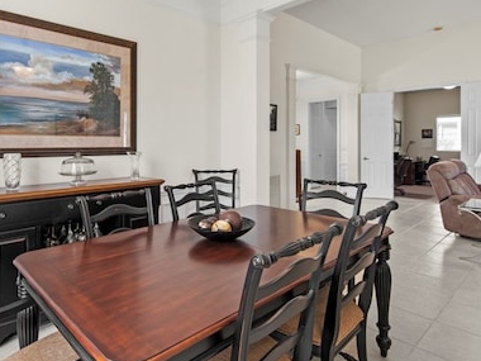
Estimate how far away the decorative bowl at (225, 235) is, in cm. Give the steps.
Endpoints: (188, 225), (254, 225)
Real span: about 32.4 cm
Span in the image = 254 - 188 = 66 px
Focal length: about 340 px
Depth = focal length * real span / span in the image = 340 * 32.4 / 66 = 166.9 cm
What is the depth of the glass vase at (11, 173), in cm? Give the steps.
Endpoints: (12, 153), (12, 190)
Real span: about 26.5 cm
Span in the image = 190 - 153 = 37 px
Depth = focal length * real span / span in the image = 340 * 26.5 / 37 = 243.5 cm
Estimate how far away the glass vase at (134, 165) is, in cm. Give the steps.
Endpoints: (134, 151), (134, 179)
Real span: about 26.0 cm
Span in the image = 179 - 151 = 28 px
Depth = focal length * real span / span in the image = 340 * 26.0 / 28 = 315.7 cm
